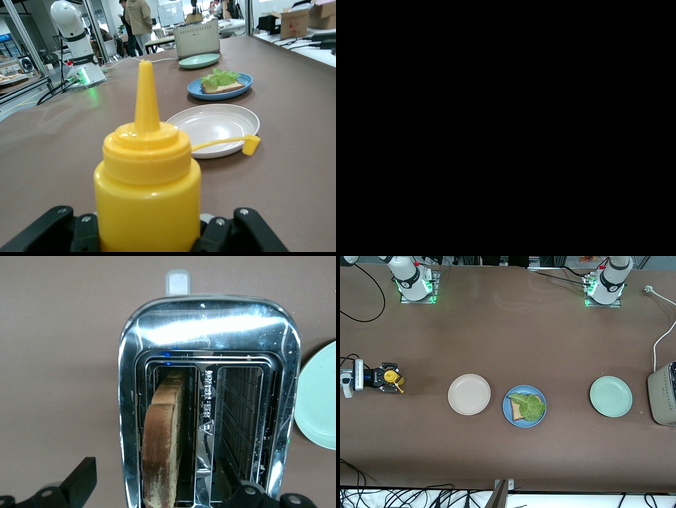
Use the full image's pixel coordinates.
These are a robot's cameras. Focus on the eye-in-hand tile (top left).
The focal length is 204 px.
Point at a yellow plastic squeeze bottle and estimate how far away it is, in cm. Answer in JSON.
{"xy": [147, 183], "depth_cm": 8.2}
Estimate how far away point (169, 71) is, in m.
0.998
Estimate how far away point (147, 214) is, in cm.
8.0
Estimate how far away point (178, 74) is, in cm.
92.4
